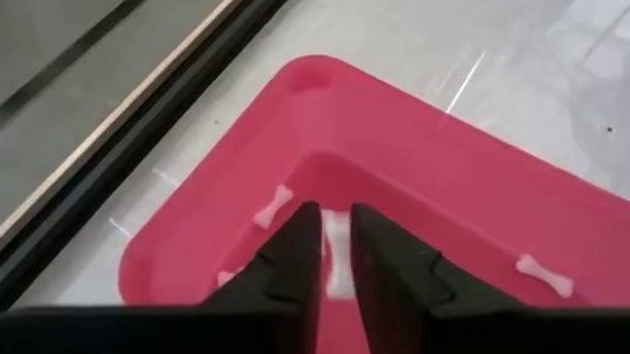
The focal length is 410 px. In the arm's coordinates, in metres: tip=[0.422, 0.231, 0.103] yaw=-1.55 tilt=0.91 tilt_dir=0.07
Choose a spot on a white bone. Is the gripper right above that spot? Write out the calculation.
White bone: pixel (340, 256)
Spot straight below the gripper: (334, 300)
Offset right in the picture ~ 0.003 m
Offset up in the picture ~ 0.021 m
Picture right, in the arm's axes = (cos(yaw), sin(yaw)) = (cos(-1.55), sin(-1.55)) = (0.021, -1.000)
Picture up, in the arm's axes = (-sin(yaw), cos(yaw)) = (1.000, 0.021)
Move = offset right * picture right + offset up * picture up = 0.003 * (0.021, -1.000) + 0.021 * (1.000, 0.021) = (0.021, -0.003) m
Target = tip + move = (0.422, 0.231) + (0.021, -0.003) = (0.443, 0.228) m
Distance to move = sqrt(0.021**2 + (-0.003)**2) = 0.021 m
Lined up (within 0.02 m)? 0.021 >= 0.02, so no
